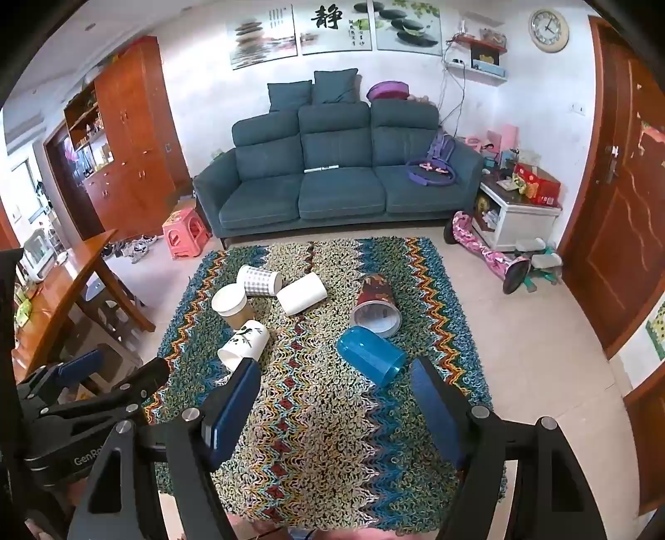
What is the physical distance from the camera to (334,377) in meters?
0.417

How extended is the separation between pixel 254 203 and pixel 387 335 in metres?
1.524

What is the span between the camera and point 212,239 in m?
2.039

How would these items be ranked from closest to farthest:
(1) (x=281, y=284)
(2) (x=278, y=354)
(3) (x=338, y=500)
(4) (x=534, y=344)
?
(3) (x=338, y=500) < (2) (x=278, y=354) < (1) (x=281, y=284) < (4) (x=534, y=344)

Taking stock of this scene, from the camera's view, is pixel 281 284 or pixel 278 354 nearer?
pixel 278 354

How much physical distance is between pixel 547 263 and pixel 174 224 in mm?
2735

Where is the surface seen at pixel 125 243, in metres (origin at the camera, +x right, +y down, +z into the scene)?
(-2.487, -0.594, 2.232)

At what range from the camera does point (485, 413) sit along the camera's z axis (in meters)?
0.071

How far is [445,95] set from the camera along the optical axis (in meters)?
1.614

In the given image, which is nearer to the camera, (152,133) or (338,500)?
(338,500)

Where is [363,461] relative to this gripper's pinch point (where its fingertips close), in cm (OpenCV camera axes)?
(3.8, 20.6, 18.4)

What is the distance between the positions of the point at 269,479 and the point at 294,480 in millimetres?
39

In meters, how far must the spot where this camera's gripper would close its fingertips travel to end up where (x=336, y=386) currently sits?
0.300

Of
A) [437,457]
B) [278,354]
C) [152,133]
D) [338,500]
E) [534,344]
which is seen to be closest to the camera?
[338,500]

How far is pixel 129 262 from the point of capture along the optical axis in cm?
205.9

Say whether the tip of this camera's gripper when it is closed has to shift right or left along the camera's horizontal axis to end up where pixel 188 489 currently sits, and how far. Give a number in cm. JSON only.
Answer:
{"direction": "left", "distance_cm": 3.9}

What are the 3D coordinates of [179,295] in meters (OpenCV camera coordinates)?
(-1.134, 0.012, 1.609)

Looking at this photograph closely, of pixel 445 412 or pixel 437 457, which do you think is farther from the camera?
pixel 437 457

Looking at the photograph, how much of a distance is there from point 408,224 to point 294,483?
1.721 metres

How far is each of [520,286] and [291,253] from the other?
4.874ft

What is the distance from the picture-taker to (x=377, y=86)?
1568 millimetres

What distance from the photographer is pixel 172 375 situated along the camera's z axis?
430 mm

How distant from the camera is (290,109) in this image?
5.603 feet

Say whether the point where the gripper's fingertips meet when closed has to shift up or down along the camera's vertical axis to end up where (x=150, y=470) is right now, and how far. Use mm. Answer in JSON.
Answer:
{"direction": "down", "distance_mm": 25}

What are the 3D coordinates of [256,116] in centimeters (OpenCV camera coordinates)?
(-67.5, -149.5, 172.2)

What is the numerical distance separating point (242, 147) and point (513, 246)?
7.491 ft

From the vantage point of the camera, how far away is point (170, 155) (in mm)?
1808
